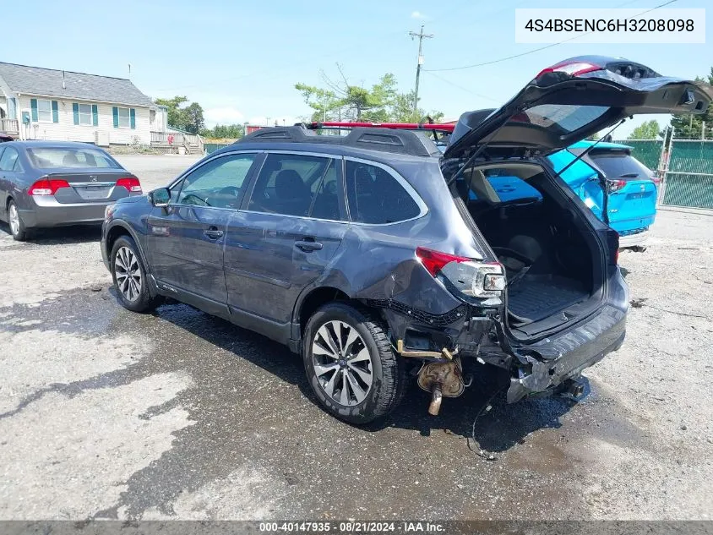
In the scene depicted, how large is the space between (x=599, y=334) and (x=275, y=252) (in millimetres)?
2226

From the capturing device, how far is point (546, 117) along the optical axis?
135 inches

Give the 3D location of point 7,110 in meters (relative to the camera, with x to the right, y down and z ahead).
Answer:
(-25.40, -11.42, 40.61)

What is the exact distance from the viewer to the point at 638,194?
7.12 meters

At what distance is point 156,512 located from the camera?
2.78m

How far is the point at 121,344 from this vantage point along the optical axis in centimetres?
487

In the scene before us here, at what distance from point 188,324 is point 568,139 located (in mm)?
3771

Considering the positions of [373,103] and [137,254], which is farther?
[373,103]

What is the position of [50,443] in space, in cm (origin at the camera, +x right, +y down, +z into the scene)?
(-183, 105, 333)

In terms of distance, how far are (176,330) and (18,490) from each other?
7.95 ft

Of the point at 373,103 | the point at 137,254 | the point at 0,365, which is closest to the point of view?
the point at 0,365

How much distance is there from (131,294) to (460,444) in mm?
3734

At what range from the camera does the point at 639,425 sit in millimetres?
3835

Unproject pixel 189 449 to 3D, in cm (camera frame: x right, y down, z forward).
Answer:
(-99, 108, 333)

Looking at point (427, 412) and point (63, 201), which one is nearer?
point (427, 412)

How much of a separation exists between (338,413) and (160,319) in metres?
2.65

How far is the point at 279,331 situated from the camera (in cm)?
406

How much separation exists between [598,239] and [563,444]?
4.98 ft

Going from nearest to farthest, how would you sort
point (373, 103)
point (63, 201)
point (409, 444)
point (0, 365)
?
point (409, 444) → point (0, 365) → point (63, 201) → point (373, 103)

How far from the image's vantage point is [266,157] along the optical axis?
434cm

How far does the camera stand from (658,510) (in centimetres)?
295

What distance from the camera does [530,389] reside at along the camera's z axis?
3067mm

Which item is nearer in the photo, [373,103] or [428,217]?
[428,217]
